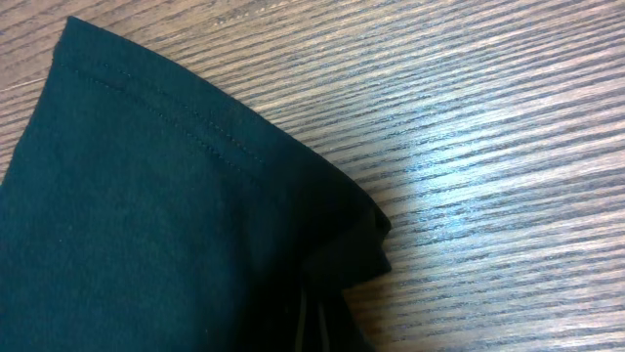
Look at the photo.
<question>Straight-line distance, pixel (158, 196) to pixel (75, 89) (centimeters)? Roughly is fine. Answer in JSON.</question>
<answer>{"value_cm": 6}</answer>
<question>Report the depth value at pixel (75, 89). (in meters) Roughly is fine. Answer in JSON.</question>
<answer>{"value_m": 0.12}</answer>
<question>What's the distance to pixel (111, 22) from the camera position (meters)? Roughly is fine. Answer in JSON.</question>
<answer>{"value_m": 0.12}</answer>
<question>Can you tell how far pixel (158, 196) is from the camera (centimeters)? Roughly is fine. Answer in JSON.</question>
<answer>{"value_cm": 11}</answer>
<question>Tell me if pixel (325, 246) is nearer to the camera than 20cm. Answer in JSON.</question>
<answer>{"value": true}</answer>
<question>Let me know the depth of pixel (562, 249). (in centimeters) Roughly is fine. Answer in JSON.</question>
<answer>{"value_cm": 9}</answer>
